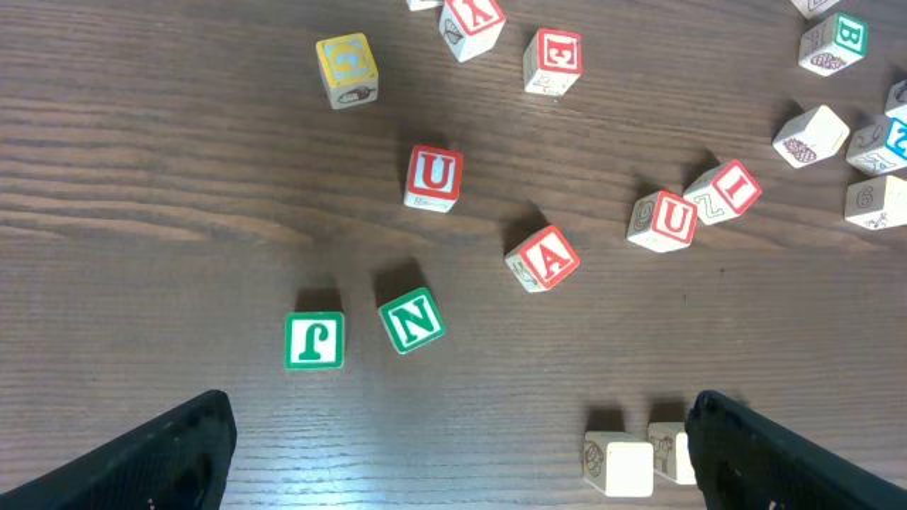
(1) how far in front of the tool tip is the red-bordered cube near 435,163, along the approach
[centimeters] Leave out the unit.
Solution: 20
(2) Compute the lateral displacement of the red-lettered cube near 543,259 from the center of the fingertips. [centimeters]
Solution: right 5
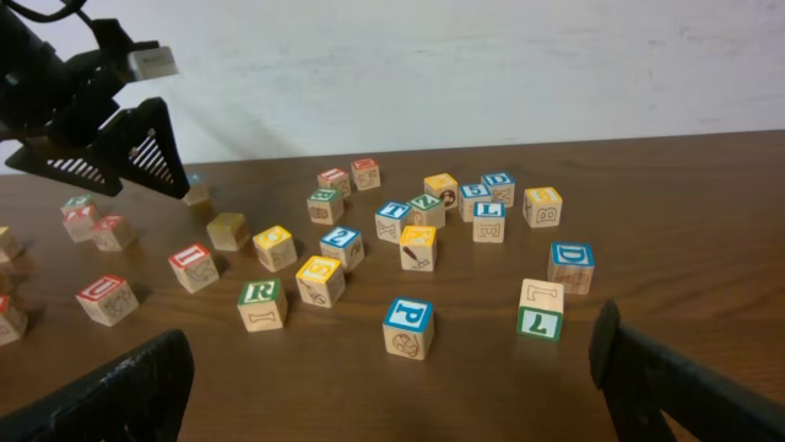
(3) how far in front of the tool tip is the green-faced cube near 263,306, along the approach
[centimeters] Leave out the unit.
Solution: 19
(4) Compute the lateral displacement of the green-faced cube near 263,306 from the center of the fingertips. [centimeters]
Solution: left 10
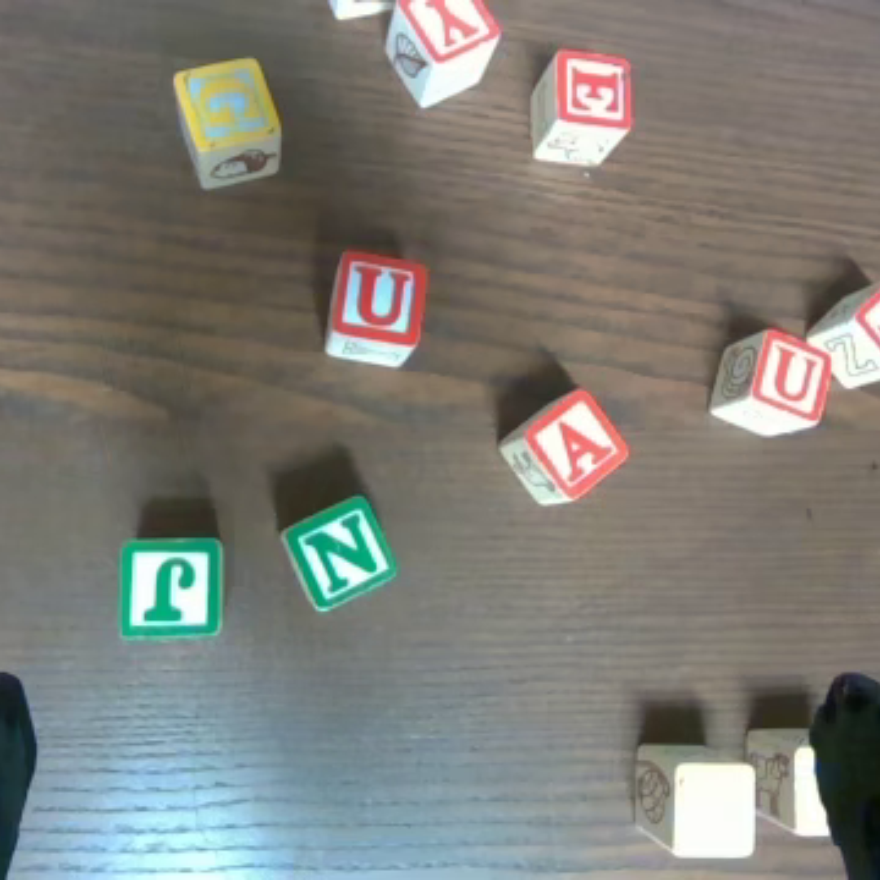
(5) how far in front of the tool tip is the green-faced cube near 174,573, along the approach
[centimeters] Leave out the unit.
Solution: 13
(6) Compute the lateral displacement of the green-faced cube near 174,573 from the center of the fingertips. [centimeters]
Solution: left 7
